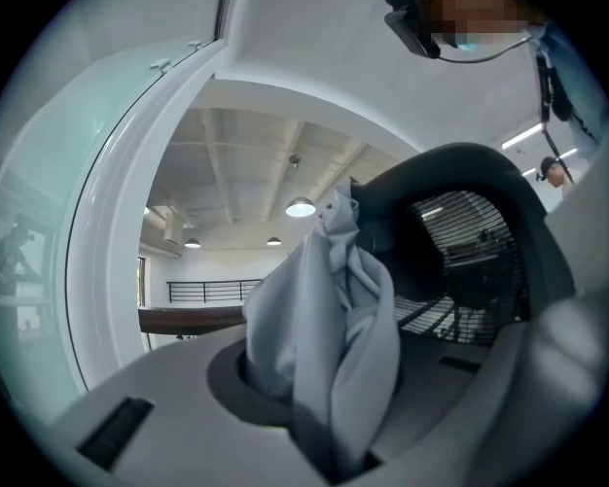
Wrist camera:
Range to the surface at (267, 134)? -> I'd estimate 232.4cm.
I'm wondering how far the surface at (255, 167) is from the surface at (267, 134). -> 93.9cm or so.
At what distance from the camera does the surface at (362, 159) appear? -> About 326.4cm.
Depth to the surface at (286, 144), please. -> The camera is 257.0cm from the surface at (286, 144).
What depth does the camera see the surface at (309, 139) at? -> 266.2cm.
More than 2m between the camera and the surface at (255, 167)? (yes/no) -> yes
